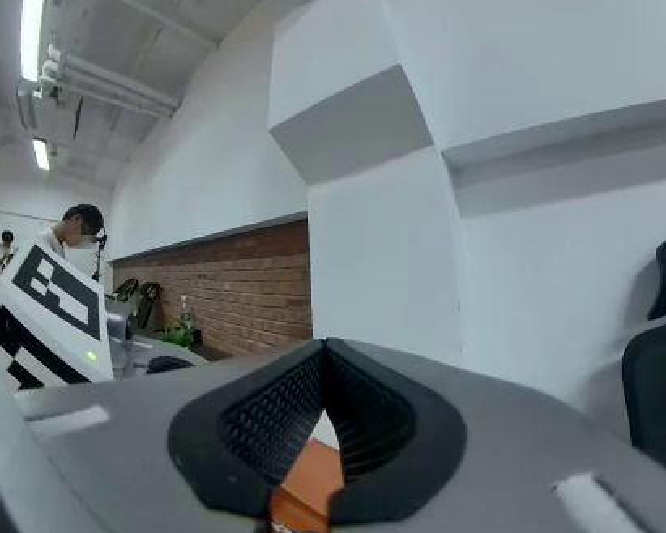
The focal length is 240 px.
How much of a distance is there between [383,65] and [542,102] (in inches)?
14.64

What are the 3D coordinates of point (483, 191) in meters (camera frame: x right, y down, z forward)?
(0.424, -0.194, 0.595)

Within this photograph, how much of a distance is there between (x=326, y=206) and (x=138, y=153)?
11.980 ft

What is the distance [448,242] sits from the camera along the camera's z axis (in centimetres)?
50.0

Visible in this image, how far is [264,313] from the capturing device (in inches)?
45.30

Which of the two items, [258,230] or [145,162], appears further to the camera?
[145,162]

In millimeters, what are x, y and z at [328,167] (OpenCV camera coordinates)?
(-14, -277, 647)

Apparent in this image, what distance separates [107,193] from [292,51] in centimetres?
550.6

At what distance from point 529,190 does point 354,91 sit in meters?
0.525

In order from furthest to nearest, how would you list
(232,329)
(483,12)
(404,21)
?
1. (232,329)
2. (404,21)
3. (483,12)

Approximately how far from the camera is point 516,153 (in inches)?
20.41

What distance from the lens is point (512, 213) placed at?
558 mm

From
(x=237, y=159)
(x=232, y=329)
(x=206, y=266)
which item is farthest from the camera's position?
(x=206, y=266)

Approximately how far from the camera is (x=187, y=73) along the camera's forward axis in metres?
1.691

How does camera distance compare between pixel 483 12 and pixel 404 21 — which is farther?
pixel 404 21

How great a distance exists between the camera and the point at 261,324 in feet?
3.832

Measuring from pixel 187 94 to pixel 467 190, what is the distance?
2.429 meters

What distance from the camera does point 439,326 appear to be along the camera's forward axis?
0.519 m

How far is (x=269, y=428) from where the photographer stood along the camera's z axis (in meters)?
0.076

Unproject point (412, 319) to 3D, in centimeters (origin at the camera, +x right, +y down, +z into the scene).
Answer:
(18.1, 12.6, 55.6)

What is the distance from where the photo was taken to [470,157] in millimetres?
549

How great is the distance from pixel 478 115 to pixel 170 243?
1894 mm

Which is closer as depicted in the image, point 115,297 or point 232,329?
point 232,329
